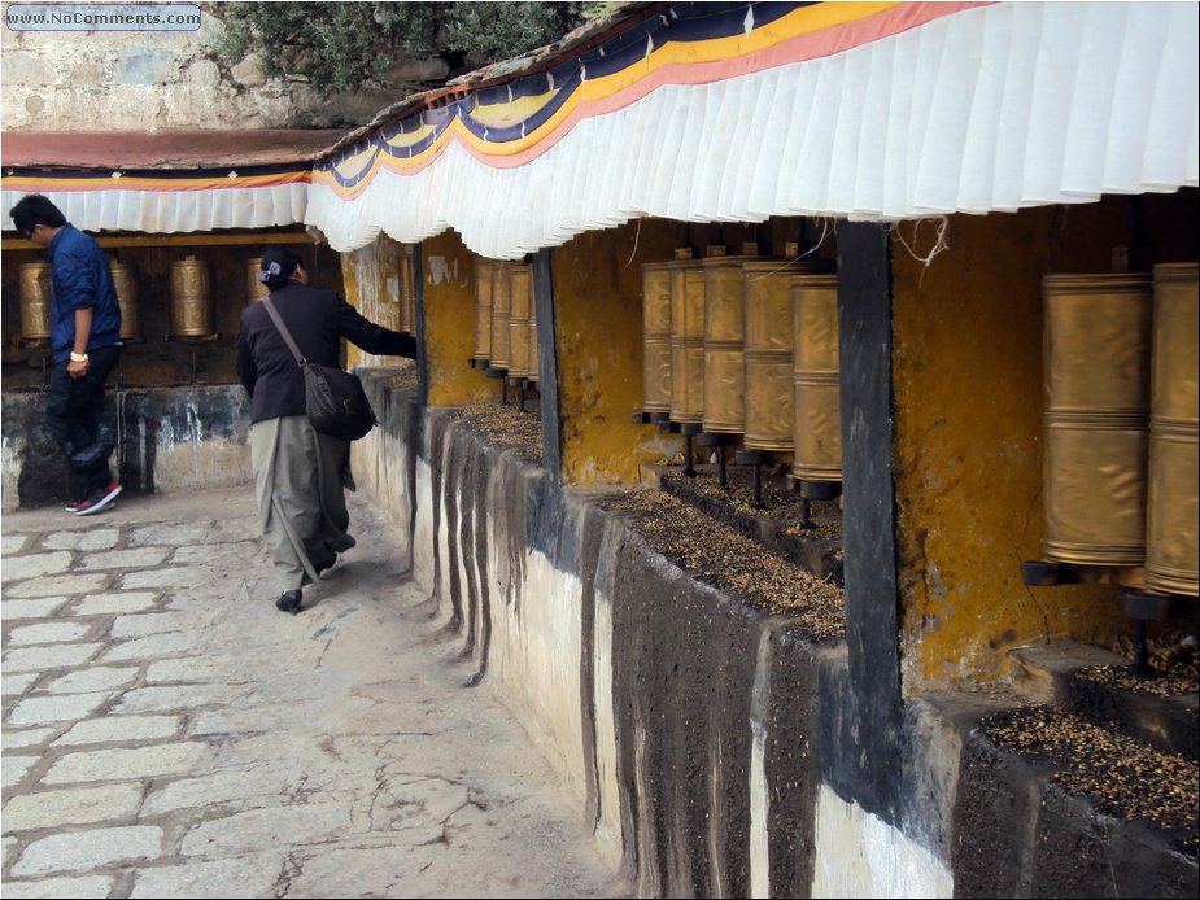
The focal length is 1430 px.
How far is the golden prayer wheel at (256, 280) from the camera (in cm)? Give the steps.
Edge pixels: (250, 258), (258, 300)
Real size ~ 33.7 cm
Size in the image = sqrt((258 - 250)**2 + (300 - 258)**2) = 43 px
Distance from the camera = focal length * real size / size in the image = 1430 * 33.7 / 43 = 1120.7 cm
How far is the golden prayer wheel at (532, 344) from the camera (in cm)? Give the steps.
Edge pixels: (533, 295), (533, 383)
Real size ~ 36.3 cm
Size in the image = 383 - 295 = 88 px
Distance from the camera = focal length * real size / size in the image = 1430 * 36.3 / 88 = 589.9 cm
